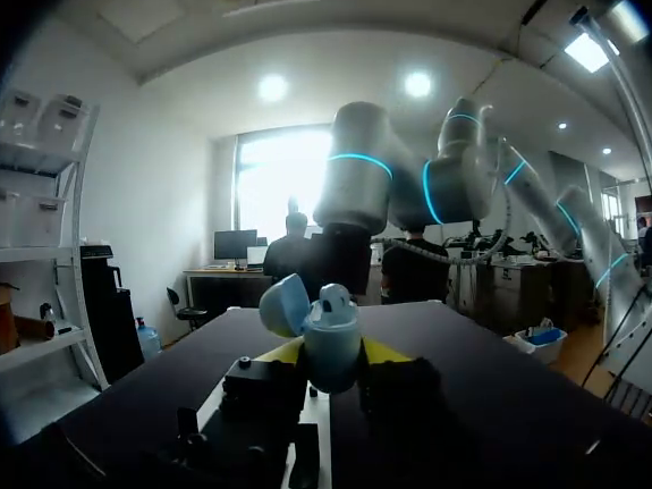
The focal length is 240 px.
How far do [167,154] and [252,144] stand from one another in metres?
1.210

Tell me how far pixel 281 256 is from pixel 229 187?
1.665 m

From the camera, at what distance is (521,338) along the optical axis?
1029mm

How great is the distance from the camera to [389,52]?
1505mm

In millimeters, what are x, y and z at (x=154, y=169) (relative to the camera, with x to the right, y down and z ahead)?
(-1671, -736, 1806)

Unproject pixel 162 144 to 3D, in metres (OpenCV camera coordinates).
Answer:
(-1.674, -1.027, 1.867)

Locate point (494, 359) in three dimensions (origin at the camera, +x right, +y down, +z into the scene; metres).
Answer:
(0.276, 0.187, 0.285)

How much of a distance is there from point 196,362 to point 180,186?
2493mm

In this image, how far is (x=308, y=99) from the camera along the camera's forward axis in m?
2.231

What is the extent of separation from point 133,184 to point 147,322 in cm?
125.3

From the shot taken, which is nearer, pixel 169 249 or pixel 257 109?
pixel 169 249

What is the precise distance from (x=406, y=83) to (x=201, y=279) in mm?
3122

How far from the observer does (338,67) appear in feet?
5.711

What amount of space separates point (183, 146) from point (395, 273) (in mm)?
2540

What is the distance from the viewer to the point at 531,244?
6.523 ft

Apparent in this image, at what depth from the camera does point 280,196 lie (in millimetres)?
2878

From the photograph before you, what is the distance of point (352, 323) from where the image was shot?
3.93 inches

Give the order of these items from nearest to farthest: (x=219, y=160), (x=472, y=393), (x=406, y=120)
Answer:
(x=472, y=393) < (x=406, y=120) < (x=219, y=160)

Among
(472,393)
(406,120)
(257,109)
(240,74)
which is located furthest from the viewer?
(406,120)

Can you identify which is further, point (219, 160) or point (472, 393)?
point (219, 160)

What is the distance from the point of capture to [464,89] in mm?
1856

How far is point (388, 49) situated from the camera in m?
1.462

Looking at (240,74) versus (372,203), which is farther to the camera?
(240,74)
